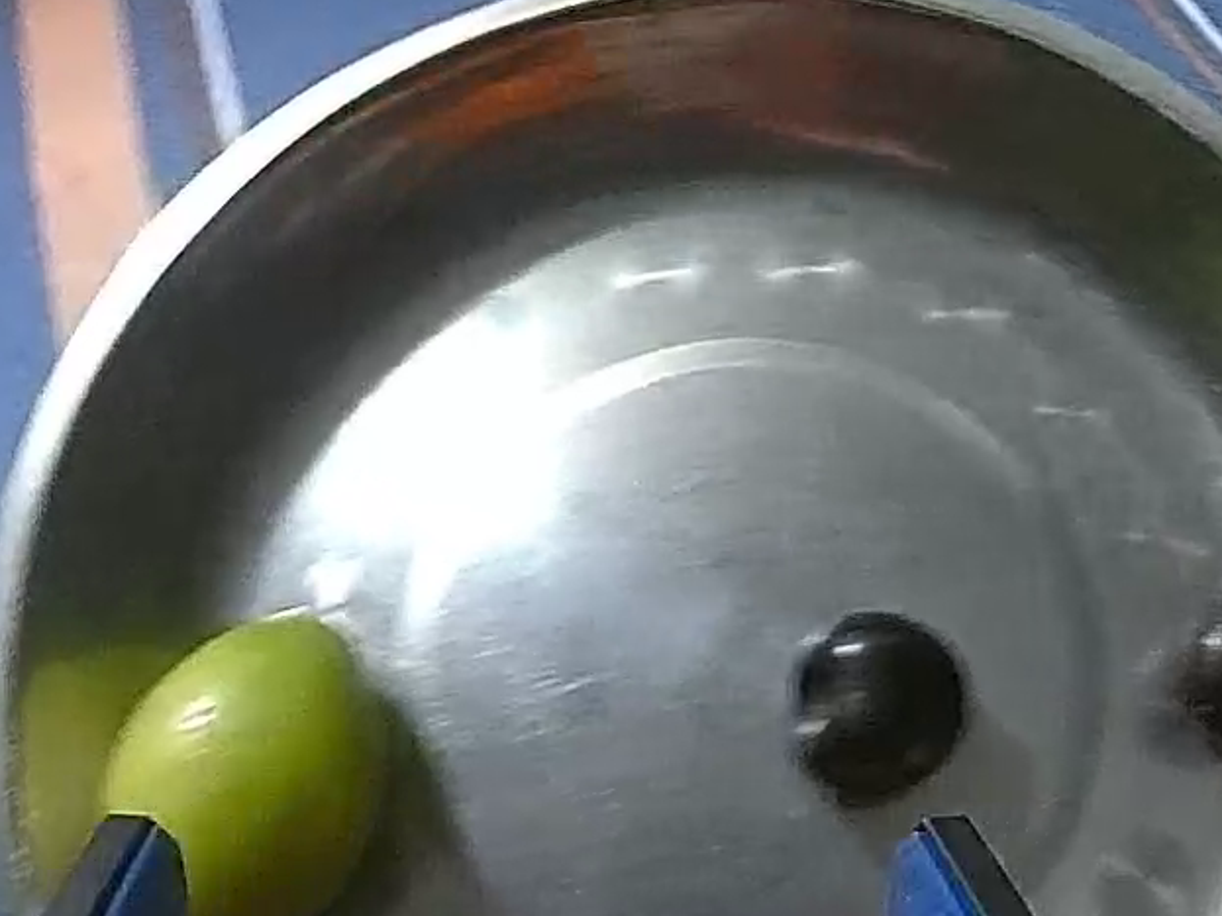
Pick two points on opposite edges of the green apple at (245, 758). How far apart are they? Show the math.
True span ≈ 4.1 cm
Endpoints: (182, 660), (335, 898)
Apparent span = √((335 - 182)² + (898 - 660)²) = 283 px
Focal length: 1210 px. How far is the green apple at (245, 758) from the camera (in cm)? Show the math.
Distance from the camera = focal length × true span / apparent span = 1210 × 4.1 / 283 = 17.5 cm
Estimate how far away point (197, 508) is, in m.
0.201
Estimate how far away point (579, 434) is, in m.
0.207
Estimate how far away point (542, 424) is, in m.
0.208
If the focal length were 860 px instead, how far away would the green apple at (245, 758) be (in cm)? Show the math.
Distance from the camera = focal length × true span / apparent span = 860 × 4.1 / 283 = 12.5 cm
